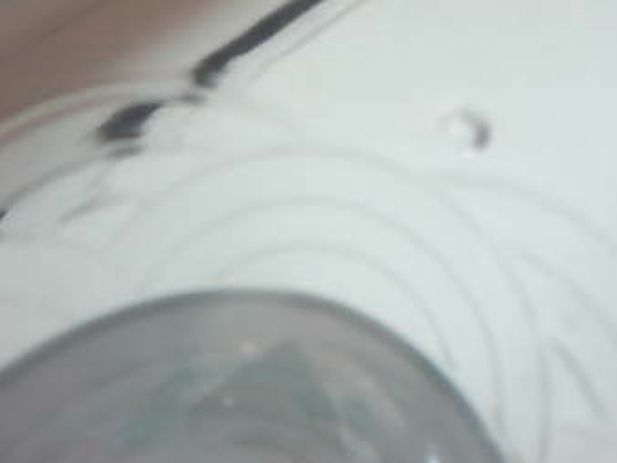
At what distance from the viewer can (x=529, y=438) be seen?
0.251 metres

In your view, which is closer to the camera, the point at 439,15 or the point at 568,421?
the point at 568,421

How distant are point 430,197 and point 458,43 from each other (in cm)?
7.8

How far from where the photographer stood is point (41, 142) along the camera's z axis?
1.219 ft

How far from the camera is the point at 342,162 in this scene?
324mm

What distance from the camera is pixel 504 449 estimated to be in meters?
0.253

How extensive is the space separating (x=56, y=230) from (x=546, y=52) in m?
0.210

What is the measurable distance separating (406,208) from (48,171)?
159 millimetres

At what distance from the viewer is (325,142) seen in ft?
1.090

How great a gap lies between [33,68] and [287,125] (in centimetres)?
14.3

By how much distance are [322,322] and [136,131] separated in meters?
0.130

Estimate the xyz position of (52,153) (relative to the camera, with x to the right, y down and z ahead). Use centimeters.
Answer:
(-11.3, -3.4, 36.5)

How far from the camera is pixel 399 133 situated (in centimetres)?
32.5

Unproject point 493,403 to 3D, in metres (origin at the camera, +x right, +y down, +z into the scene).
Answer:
(0.056, 0.052, 0.260)

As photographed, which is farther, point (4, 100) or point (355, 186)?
point (4, 100)

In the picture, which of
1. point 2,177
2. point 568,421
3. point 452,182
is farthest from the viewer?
point 2,177

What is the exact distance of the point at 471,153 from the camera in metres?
0.311

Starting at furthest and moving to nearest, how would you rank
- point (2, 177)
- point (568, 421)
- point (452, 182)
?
point (2, 177) → point (452, 182) → point (568, 421)

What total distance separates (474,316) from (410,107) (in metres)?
0.096

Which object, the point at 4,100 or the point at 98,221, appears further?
the point at 4,100

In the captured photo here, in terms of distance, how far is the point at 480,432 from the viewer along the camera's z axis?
0.266 meters

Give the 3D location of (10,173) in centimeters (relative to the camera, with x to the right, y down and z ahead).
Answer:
(-13.1, -2.5, 36.5)

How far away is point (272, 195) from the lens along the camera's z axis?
1.063ft
